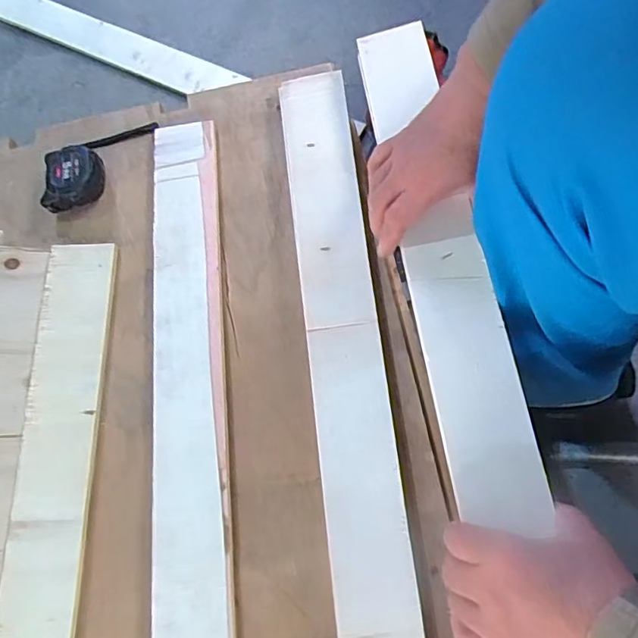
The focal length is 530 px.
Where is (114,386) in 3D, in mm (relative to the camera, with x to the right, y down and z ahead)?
(-210, 70, 548)

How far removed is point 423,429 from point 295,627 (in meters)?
0.208

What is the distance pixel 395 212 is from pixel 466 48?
5.35 inches

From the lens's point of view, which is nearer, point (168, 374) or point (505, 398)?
point (505, 398)

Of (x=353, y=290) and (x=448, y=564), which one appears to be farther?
(x=353, y=290)

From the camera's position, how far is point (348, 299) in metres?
0.520

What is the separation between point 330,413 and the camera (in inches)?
18.99

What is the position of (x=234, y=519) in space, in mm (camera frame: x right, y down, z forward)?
(-77, 183, 486)

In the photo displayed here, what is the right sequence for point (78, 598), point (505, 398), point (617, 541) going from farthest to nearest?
point (617, 541) → point (78, 598) → point (505, 398)

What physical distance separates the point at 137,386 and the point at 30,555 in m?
0.177

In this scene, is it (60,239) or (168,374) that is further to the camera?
(60,239)

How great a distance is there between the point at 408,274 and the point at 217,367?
211 mm

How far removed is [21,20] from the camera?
3.018 ft

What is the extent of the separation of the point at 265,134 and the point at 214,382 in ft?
0.983

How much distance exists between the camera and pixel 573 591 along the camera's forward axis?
323 mm

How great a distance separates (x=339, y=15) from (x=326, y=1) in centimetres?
3.3

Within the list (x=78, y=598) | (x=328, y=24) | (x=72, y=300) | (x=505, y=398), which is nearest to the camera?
(x=505, y=398)

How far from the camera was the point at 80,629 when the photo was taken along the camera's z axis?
0.479 m

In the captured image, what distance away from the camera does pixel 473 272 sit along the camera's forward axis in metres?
0.471

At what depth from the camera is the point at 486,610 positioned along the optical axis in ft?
1.156

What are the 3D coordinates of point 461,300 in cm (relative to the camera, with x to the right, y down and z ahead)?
(12.4, -1.6, 46.5)

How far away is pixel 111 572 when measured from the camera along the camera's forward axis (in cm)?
49.8

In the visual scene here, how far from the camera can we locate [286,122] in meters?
0.604
